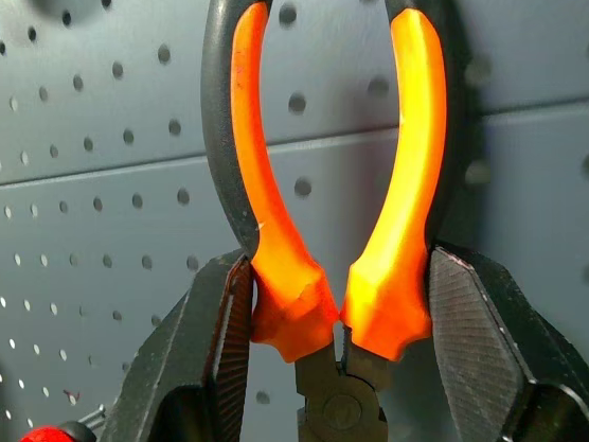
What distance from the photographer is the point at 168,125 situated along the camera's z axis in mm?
163

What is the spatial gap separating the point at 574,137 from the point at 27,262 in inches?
9.89

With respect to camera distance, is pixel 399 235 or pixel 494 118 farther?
pixel 494 118

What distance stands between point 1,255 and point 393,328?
0.240 meters

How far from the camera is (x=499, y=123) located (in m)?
0.106

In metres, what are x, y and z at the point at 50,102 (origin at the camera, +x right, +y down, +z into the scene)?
(-0.113, -0.055, 0.195)

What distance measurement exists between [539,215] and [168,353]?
97 millimetres

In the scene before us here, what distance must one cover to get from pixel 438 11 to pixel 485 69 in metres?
0.025

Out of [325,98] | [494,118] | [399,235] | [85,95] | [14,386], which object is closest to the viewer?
[399,235]

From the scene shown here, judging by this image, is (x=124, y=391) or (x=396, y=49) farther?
(x=396, y=49)

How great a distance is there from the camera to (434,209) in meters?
0.087

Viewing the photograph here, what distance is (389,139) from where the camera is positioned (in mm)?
123

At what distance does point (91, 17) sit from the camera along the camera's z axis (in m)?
0.172

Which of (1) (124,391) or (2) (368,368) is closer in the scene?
(1) (124,391)

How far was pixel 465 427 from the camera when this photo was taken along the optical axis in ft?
0.234

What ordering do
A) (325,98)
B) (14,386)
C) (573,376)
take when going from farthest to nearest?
(14,386) > (325,98) > (573,376)

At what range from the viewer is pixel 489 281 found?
0.071m

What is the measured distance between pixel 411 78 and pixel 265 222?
43 mm

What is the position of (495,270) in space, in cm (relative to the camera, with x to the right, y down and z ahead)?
(3.6, 0.9, 7.4)

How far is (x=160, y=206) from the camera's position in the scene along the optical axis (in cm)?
17.2

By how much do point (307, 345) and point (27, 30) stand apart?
0.199 m

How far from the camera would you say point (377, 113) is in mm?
124

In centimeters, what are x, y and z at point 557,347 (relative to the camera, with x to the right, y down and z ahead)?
(4.0, 1.9, 6.2)
